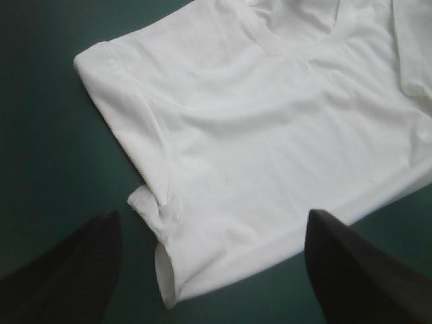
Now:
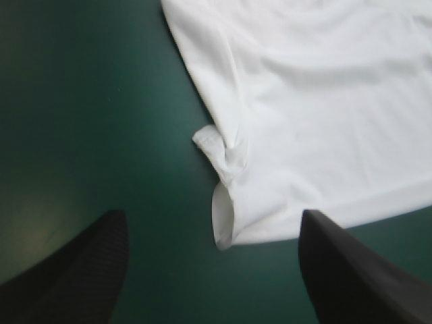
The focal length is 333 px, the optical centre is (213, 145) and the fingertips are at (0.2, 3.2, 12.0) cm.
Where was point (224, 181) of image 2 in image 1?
[160, 238]
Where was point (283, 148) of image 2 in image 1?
[214, 196]
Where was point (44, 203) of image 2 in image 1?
out of view
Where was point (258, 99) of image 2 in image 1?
[184, 154]
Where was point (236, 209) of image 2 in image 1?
[175, 264]
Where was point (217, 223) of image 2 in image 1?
[162, 282]
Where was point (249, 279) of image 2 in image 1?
out of view
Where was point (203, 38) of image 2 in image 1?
[125, 105]
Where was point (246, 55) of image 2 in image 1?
[168, 115]
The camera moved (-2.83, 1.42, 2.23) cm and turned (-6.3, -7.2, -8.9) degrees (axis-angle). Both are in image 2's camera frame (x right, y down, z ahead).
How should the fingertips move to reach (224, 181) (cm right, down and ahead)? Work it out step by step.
Match in image 1: (160, 238)
Lens distortion: small
Without the rotation = (160, 238) rotated by (6.3, 7.2, 8.9) degrees = (192, 193)
Disparity in x = 192 - 224 = -32 px
Pixels from centre = 192 - 213 = -21 px
Depth = (focal length * move right - pixels from centre * move ahead) / disparity = (333 * (-2.83) - (-21) * 2.23) / (-32) = (-942.39 - (-46.83)) / (-32) = -895.56 / (-32) = 28.0 cm
Right of the camera = (x - centre x) * depth / focal length = (224 - 213) * 28.0 / 333 = 0.9 cm
Down from the camera = (y - centre y) * depth / focal length = (181 - 145) * 28.0 / 333 = 3.0 cm
From the fingertips = (right, down, depth) - fingertips = (0.9, 3.0, 28.0) - (0.2, 3.2, 12.0) = (0.7, -0.2, 16.0) cm
Between the fingers? no
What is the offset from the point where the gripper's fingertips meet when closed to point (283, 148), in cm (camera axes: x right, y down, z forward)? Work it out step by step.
Match in image 1: (214, 196)
Lens distortion: small
Without the rotation = (214, 196) rotated by (6.3, 7.2, 8.9) degrees = (251, 162)
Disparity in x = 251 - 283 = -32 px
Pixels from centre = 251 - 213 = 38 px
Depth = (focal length * move right - pixels from centre * move ahead) / disparity = (333 * (-2.83) - 38 * 2.23) / (-32) = (-942.39 - 84.74) / (-32) = -1027.13 / (-32) = 32.1 cm
Right of the camera = (x - centre x) * depth / focal length = (283 - 213) * 32.1 / 333 = 6.7 cm
Down from the camera = (y - centre y) * depth / focal length = (148 - 145) * 32.1 / 333 = 0.3 cm
From the fingertips = (right, down, depth) - fingertips = (6.7, 0.3, 32.1) - (0.2, 3.2, 12.0) = (6.5, -2.9, 20.1) cm
Between the fingers? no
